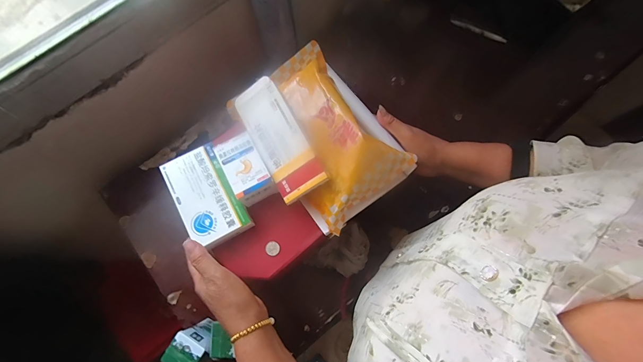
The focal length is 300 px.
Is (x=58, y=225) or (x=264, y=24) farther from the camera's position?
(x=58, y=225)

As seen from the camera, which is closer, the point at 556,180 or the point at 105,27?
the point at 556,180

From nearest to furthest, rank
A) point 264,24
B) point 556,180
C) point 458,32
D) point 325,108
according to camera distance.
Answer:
point 556,180
point 325,108
point 264,24
point 458,32

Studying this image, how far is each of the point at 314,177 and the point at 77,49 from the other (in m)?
0.358

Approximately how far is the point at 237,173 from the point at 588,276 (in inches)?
13.58

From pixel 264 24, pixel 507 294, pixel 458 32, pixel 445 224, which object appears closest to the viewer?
pixel 507 294

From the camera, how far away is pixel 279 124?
0.388m

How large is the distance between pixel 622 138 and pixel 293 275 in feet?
5.177

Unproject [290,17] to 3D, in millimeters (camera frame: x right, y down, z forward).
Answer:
(-53, -285, 527)

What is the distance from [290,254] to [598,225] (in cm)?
31.3

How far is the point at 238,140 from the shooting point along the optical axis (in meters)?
0.403

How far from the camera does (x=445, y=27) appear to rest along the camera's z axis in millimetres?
638

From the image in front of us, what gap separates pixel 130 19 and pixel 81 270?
2.010ft

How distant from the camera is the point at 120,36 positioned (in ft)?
1.420

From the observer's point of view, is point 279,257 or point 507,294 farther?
point 279,257

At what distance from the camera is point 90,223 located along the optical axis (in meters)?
0.715

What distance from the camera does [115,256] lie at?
761 millimetres

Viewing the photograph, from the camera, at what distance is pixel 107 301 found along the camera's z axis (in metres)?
0.738

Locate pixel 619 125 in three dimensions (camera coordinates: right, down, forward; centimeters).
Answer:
(127.0, -23.6, 129.0)

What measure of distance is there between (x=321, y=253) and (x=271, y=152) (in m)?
0.203

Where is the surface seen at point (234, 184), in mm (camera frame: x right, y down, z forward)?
(-111, 4, 385)

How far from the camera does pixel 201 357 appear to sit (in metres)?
0.405

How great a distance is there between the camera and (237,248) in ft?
1.324
